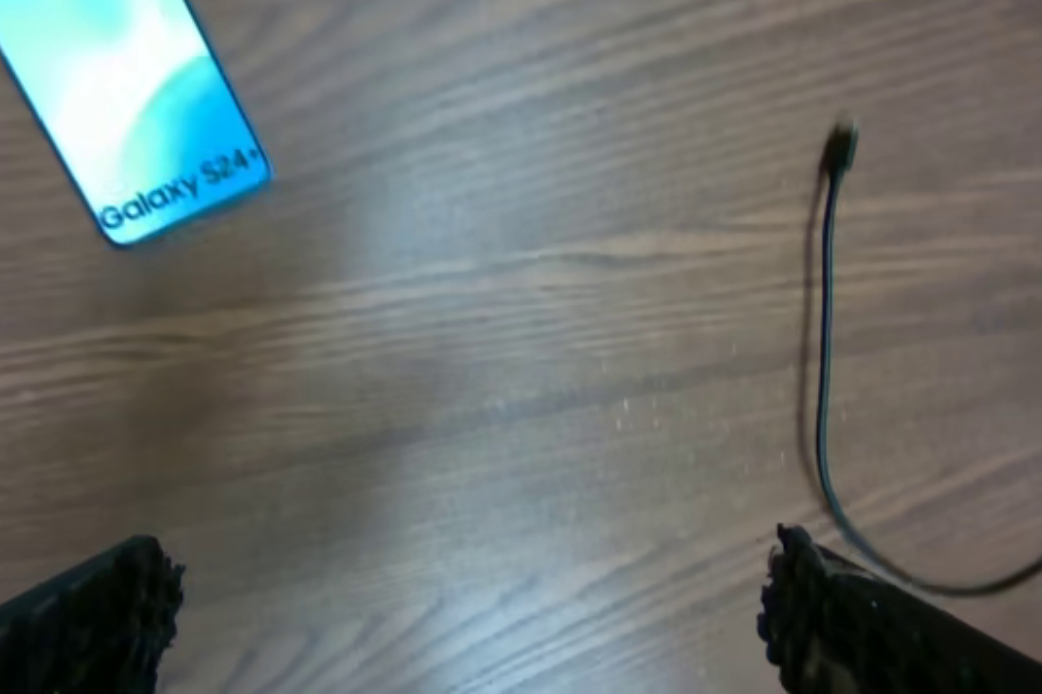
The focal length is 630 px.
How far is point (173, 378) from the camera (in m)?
0.28
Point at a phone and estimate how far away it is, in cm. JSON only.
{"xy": [117, 102], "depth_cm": 25.4}
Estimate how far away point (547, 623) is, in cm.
32.9
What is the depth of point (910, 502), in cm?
36.3
